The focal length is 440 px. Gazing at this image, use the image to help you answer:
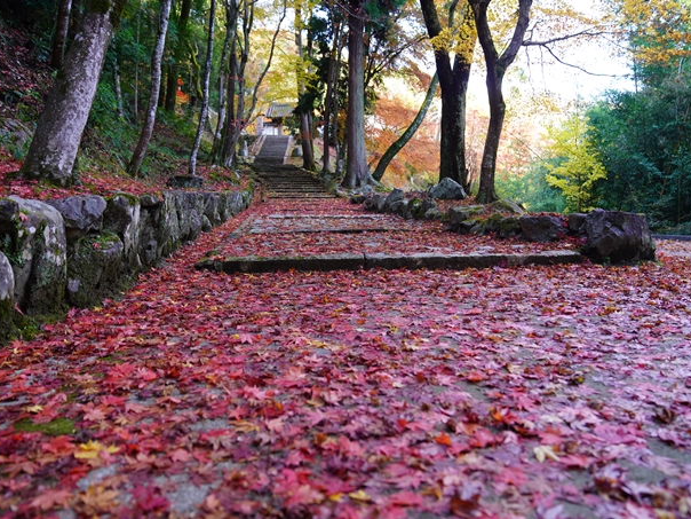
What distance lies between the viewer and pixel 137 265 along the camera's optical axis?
4933 millimetres

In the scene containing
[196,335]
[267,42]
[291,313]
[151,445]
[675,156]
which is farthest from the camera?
[267,42]

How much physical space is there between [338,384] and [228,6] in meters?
15.7

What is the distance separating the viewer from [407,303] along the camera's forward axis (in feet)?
14.2

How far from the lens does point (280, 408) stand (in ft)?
7.10

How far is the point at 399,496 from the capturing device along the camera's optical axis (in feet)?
5.13

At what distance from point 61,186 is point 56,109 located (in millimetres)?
846

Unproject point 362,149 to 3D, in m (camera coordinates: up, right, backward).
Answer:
(4.44, 0.66, -17.68)

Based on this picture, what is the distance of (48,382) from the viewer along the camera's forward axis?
2.47m

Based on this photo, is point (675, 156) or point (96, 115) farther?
point (675, 156)

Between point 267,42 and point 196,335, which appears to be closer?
point 196,335

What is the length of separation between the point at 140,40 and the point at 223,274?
46.4ft

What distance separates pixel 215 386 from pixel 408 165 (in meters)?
25.3

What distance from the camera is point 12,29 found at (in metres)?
9.28

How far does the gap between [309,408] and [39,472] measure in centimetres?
114

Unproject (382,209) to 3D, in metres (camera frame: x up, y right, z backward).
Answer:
(1.54, 1.13, -13.42)

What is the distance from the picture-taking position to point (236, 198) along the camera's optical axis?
506 inches

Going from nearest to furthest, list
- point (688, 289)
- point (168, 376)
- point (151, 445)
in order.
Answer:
point (151, 445) → point (168, 376) → point (688, 289)

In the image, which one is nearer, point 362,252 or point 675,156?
point 362,252

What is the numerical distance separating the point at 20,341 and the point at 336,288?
2962 millimetres

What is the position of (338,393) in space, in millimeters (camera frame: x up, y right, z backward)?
(-720, -41, -2343)

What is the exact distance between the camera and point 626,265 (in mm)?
6293

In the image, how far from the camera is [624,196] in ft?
63.1
